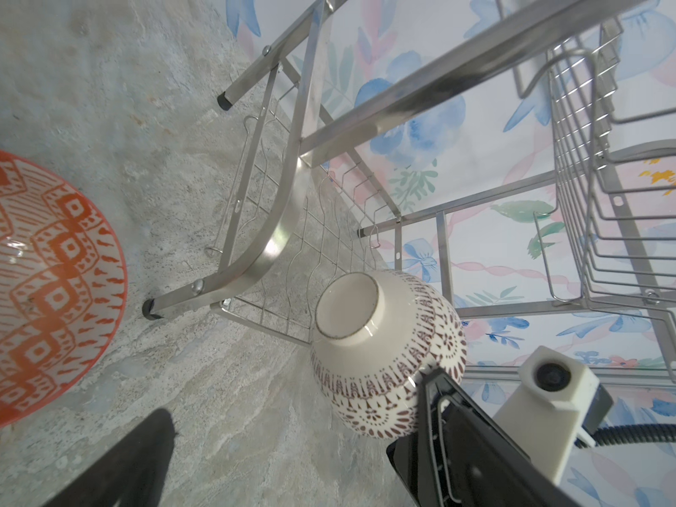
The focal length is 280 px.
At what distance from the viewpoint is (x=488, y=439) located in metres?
0.078

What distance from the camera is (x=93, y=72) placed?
208 millimetres

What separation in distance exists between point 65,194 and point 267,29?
13.08 inches

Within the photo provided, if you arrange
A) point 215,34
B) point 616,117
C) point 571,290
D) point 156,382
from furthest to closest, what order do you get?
point 571,290
point 616,117
point 215,34
point 156,382

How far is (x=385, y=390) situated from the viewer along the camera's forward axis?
0.163 metres

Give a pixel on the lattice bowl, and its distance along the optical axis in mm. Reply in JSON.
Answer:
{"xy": [388, 351], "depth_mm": 167}

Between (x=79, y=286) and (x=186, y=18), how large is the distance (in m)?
0.289

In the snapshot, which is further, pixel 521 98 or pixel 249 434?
pixel 521 98

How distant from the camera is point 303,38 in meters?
0.256

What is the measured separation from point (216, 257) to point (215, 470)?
6.92 inches

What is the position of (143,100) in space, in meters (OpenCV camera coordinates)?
(-0.173, -0.127, 0.239)

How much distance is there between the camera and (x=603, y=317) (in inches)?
26.07

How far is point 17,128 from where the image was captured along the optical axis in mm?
165

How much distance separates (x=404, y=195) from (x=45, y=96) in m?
0.467

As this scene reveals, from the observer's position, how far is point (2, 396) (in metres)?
0.116

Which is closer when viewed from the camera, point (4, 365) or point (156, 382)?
point (4, 365)

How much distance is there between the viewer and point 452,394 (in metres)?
0.165

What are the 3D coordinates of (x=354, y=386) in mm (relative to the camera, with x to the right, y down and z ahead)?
(9, 75, 170)
